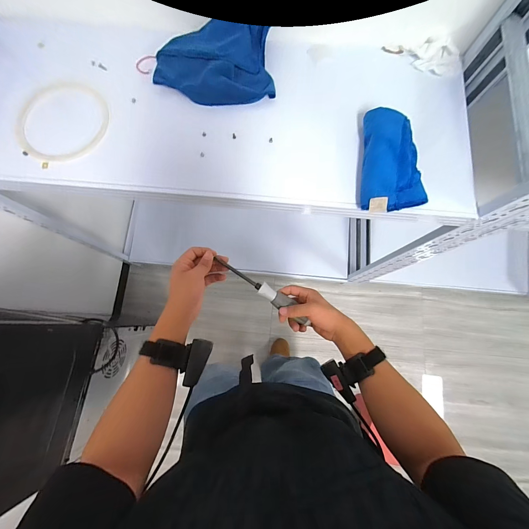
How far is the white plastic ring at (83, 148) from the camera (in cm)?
53.8
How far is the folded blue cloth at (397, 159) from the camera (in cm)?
50.0
